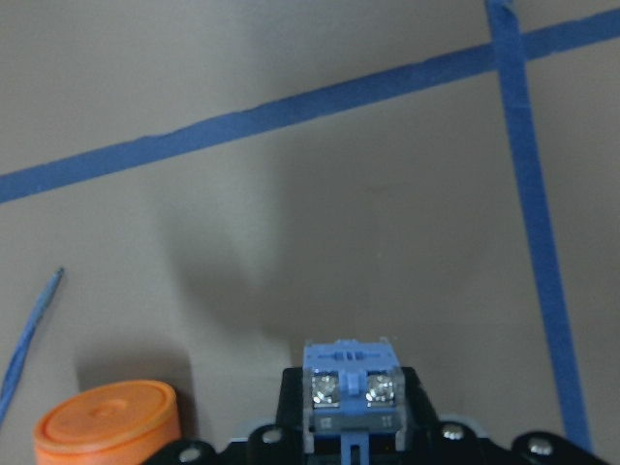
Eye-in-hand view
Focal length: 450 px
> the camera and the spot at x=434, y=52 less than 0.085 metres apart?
No.
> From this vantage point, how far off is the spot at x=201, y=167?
0.169 metres.
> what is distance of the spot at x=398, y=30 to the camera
0.162 metres.
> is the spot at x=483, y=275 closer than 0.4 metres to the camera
Yes.
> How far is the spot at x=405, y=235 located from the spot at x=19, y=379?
0.164 metres.
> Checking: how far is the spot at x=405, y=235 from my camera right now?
0.172 metres.
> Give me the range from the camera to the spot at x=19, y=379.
0.179 metres.
